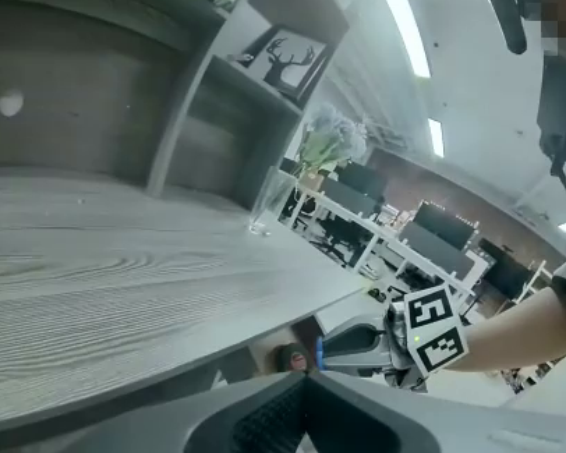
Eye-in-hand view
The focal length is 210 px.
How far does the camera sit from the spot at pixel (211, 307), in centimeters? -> 18.2 centimeters
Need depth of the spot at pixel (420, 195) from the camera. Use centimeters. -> 424.5 centimeters
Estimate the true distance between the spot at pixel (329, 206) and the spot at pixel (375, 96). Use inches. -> 96.9 inches
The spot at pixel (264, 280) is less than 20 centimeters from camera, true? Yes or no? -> no
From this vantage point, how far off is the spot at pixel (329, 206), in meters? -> 2.658 meters
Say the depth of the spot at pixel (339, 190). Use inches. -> 104.9 inches
